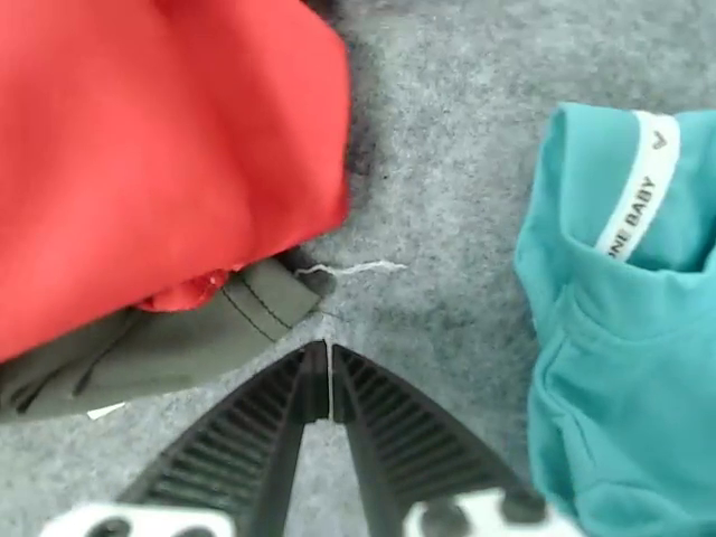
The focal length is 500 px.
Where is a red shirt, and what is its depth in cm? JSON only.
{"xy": [145, 145], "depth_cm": 9.3}
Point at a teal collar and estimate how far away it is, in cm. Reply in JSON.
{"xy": [627, 200], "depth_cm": 12.7}
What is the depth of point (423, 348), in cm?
15.6
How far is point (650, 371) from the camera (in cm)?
13.2
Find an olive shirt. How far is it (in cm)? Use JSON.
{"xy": [145, 348], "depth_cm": 14.6}
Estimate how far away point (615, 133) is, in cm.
13.0
